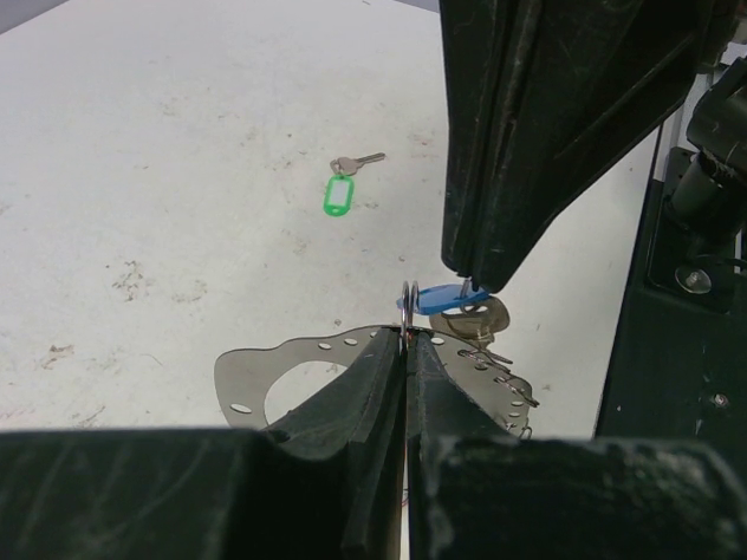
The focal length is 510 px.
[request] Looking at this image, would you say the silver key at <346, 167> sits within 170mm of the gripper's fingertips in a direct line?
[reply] no
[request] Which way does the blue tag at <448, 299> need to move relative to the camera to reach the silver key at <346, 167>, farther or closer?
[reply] farther
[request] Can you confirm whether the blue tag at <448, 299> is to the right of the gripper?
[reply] yes
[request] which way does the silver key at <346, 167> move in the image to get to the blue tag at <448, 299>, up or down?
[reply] down
